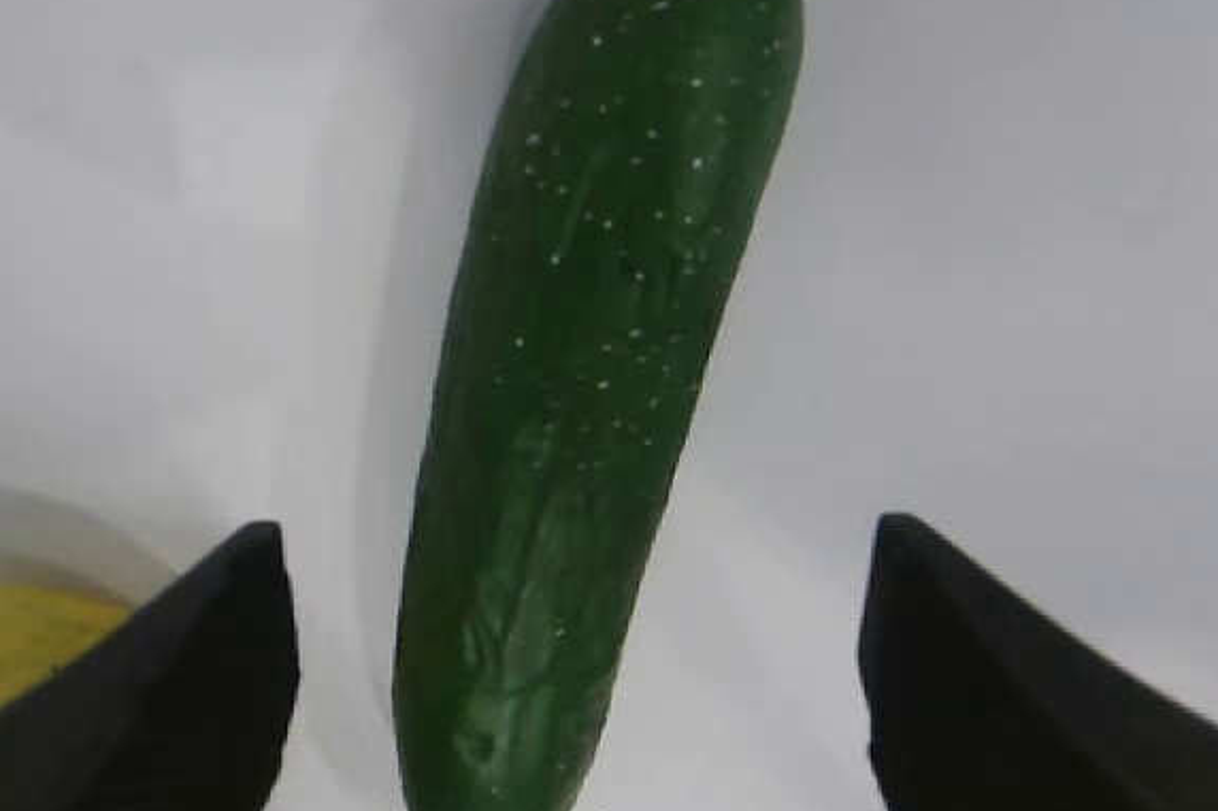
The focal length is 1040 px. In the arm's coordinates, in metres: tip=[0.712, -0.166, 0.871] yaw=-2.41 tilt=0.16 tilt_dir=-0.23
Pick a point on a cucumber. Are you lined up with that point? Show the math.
Cucumber: at (599, 414)
Going straight down, the gripper lands at: (589, 468)
Offset right in the image ≈ 0.002 m
Offset up in the image ≈ 0.008 m
Image right, in the arm's axes = (cos(yaw), sin(yaw)) = (cos(-2.41), sin(-2.41)) = (-0.744, -0.668)
Image up, in the arm's axes = (-sin(yaw), cos(yaw)) = (0.668, -0.744)
Move = offset right · image right + offset up · image up = 0.002 · (-0.744, -0.668) + 0.008 · (0.668, -0.744) = (0.004, -0.007) m
Target = tip + move = (0.712, -0.166) + (0.004, -0.007) = (0.716, -0.173) m
Distance to move = √(0.004² + (-0.007)²) = 0.008 m
Lined up (within 0.02 m)? 0.008 < 0.02, so yes
